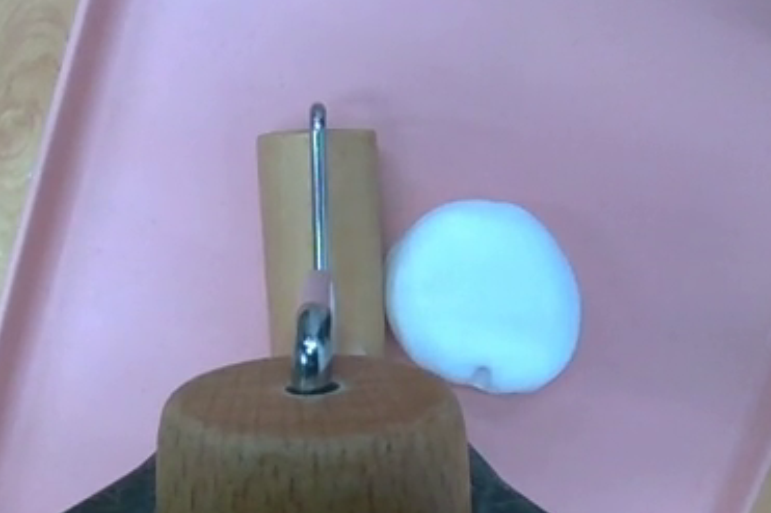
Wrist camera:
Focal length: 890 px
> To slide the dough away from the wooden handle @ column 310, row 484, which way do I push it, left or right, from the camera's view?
right
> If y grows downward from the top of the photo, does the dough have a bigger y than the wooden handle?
no
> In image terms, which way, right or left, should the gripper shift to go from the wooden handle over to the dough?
right
